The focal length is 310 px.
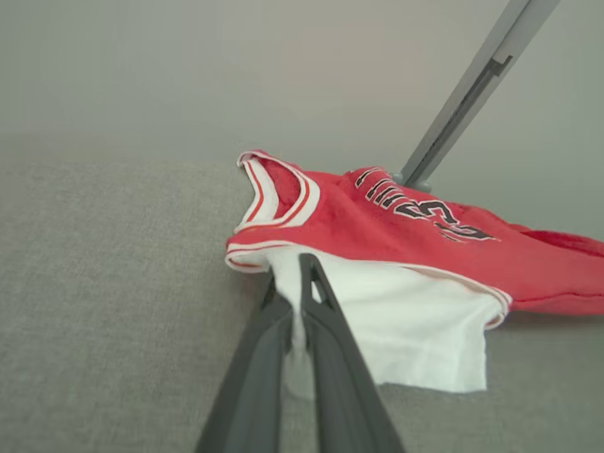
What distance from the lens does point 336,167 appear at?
2.053 ft

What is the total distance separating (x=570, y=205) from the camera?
27.49 inches

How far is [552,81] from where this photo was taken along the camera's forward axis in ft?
1.68

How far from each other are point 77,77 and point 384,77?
0.50 metres

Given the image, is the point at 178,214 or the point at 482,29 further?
the point at 482,29

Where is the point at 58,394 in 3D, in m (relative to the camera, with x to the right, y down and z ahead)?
(-0.107, 0.074, 0.128)

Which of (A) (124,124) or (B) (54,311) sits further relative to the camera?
(A) (124,124)

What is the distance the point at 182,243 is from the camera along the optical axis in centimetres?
20.6

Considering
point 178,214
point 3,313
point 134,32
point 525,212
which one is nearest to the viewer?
point 3,313

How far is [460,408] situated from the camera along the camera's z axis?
0.17 m

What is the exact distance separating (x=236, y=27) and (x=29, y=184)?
0.37 m

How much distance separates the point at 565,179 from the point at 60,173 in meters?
0.87

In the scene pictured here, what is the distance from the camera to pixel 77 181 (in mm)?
228

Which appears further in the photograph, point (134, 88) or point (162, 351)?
point (134, 88)

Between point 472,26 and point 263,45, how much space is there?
31.5cm

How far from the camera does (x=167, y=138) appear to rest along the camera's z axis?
22.61 inches

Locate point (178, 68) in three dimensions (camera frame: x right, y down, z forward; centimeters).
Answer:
(-19.4, -25.0, 49.3)

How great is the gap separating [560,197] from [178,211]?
2.697 ft

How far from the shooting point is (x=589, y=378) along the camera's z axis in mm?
220

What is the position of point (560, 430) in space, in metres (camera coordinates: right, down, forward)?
(0.165, 0.130, 0.180)

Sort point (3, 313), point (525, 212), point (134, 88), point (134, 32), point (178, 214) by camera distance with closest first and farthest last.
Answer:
point (3, 313) → point (178, 214) → point (134, 32) → point (134, 88) → point (525, 212)

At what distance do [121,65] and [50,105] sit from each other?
16.1cm

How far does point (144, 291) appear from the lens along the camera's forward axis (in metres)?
0.17
